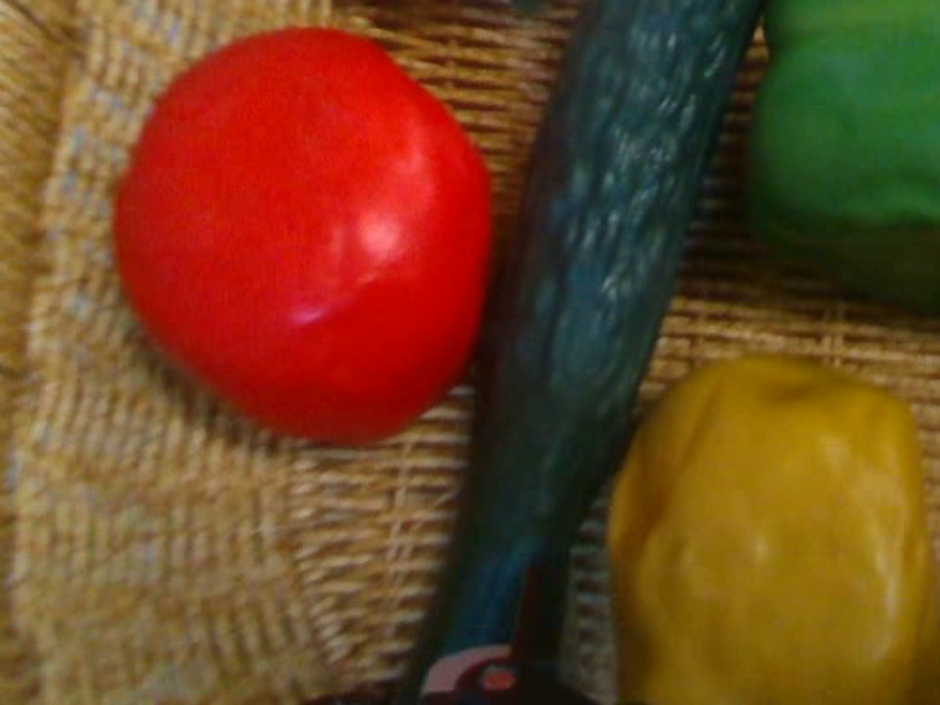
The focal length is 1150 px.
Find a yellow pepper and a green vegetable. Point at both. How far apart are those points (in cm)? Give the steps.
Yellow pepper: at (780, 612), depth ~ 18.8 cm
Green vegetable: at (661, 37), depth ~ 21.1 cm
Difference in the image plane ~ 10.2 cm
Depth difference = 21.1 - 18.8 = 2.3 cm
Straight-line distance = sqrt(difference in the image plane**2 + depth difference**2) = sqrt(10.2**2 + 2.3**2) = 10.5 cm
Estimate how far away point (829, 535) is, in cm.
19.1
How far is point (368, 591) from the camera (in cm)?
24.6
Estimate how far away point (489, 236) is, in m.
0.222
